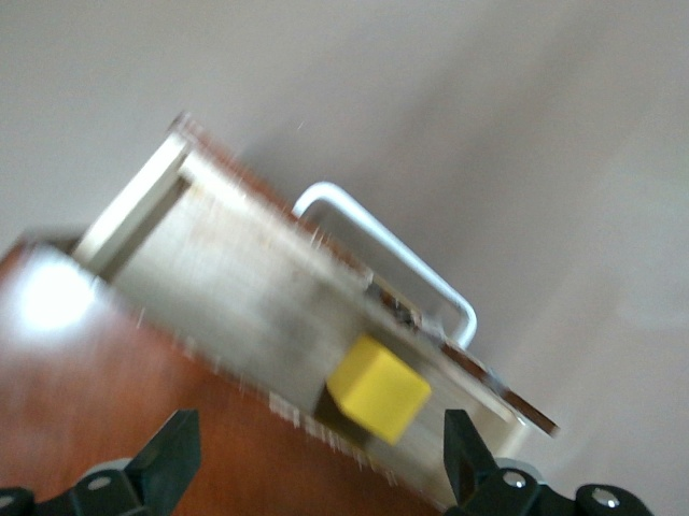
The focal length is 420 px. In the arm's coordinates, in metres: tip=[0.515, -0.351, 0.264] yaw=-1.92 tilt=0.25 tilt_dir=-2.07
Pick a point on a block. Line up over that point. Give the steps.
Block: at (377, 386)
Spot straight below the gripper: (285, 328)
Error right in the image: about 0.058 m
Error up in the image: about -0.037 m
Image right, in the arm's axes = (cos(yaw), sin(yaw)) = (cos(-1.92), sin(-1.92)) = (-0.342, -0.940)
Image up, in the arm's axes = (-sin(yaw), cos(yaw)) = (0.940, -0.342)
Move = error right * image right + error up * image up = 0.058 * (-0.342, -0.940) + (-0.037) * (0.940, -0.342) = (-0.055, -0.042) m
Target = tip + move = (0.515, -0.351) + (-0.055, -0.042) = (0.460, -0.393) m
Distance to move = sqrt((-0.055)^2 + (-0.042)^2) = 0.069 m
Lined up before moving (within 0.02 m)? 0.069 >= 0.02, so no
